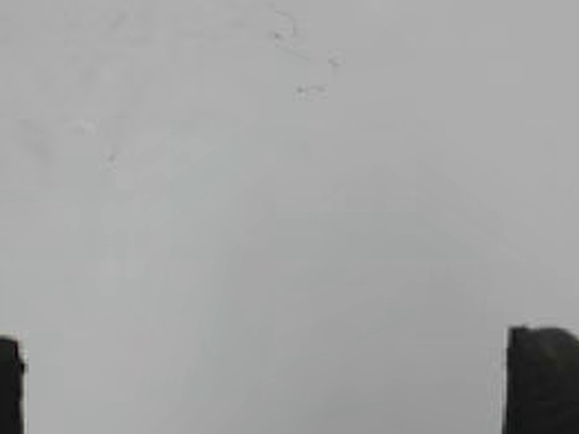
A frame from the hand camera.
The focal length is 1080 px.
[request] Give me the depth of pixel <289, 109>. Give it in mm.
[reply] 440 millimetres
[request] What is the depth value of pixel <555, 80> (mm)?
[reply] 461 millimetres
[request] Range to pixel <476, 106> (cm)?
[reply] 44.8 centimetres
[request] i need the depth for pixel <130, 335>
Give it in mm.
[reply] 375 millimetres
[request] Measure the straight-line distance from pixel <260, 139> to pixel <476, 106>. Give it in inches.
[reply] 3.6 inches
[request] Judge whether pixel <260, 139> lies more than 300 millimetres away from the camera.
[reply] Yep
